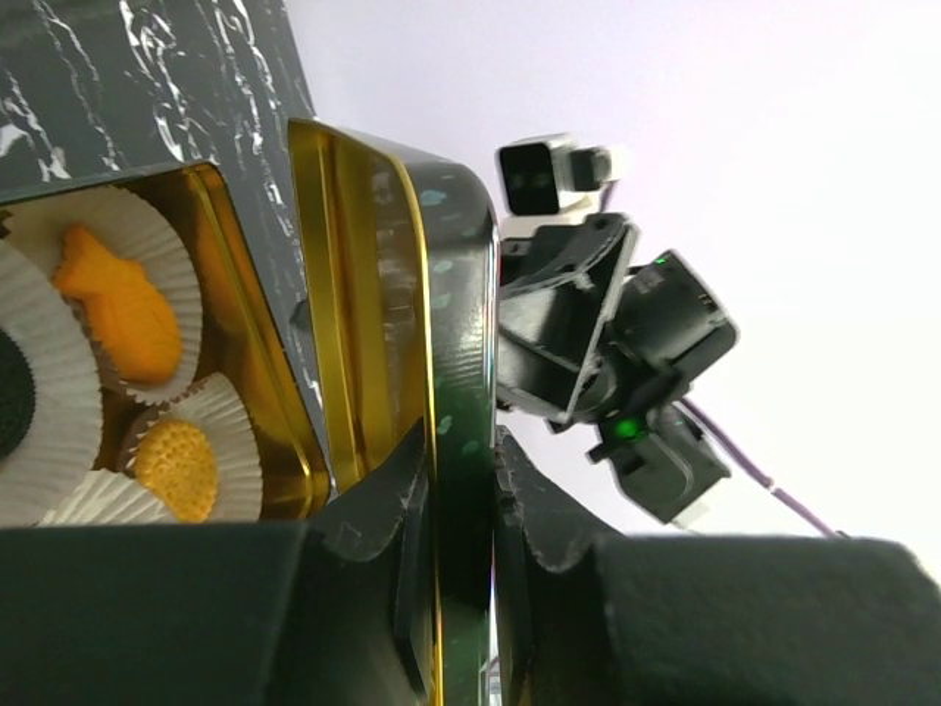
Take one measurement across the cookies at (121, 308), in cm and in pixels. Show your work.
Physical size ≈ 6.5 cm
Endpoints: (66, 230), (171, 377)
Size in pixels = √((171 - 66)² + (377 - 230)²) = 181 px
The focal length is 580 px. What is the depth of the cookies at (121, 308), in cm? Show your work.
Depth = focal length × physical size / size in pixels = 580 × 6.5 / 181 = 20.8 cm
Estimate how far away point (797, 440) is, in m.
0.701
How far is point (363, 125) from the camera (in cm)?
59.6
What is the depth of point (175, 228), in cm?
24.1
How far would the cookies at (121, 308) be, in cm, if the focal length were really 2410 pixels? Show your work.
Depth = focal length × physical size / size in pixels = 2410 × 6.5 / 181 = 86.5 cm
